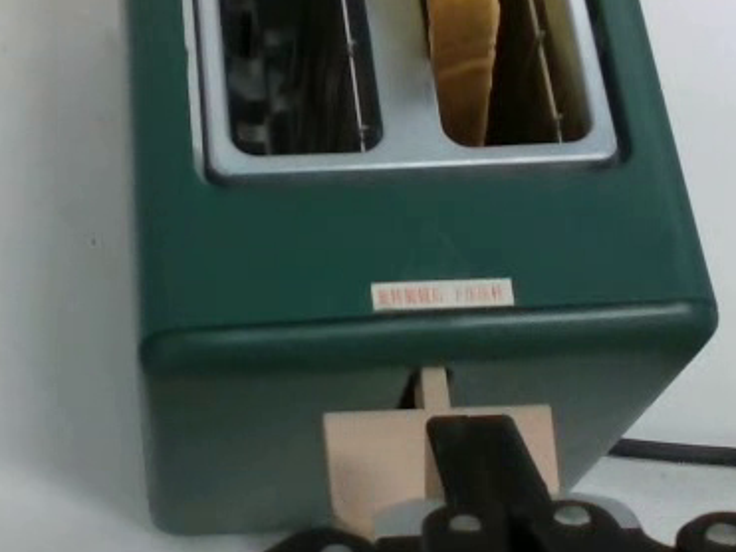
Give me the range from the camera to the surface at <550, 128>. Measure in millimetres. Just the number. 298
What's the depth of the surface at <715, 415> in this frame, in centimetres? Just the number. 42.3
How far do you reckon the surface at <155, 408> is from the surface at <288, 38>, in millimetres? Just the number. 160
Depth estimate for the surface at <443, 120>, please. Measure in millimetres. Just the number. 295
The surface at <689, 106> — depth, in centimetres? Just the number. 48.3
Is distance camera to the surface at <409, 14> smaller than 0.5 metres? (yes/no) Yes
